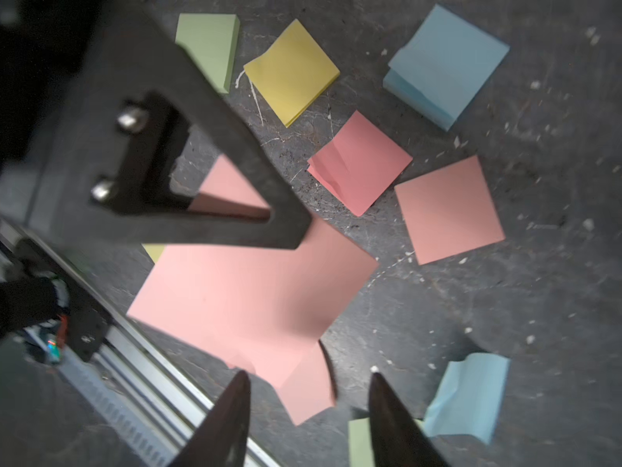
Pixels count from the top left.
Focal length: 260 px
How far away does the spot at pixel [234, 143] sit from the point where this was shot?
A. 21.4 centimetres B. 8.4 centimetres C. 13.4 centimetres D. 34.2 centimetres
B.
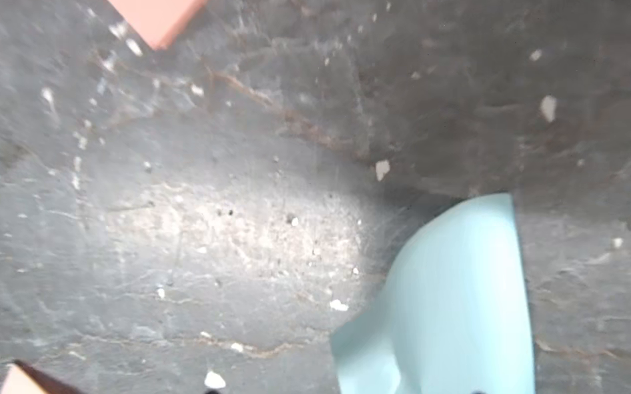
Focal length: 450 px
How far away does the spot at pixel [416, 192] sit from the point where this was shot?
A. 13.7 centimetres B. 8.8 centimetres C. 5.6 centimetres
A.
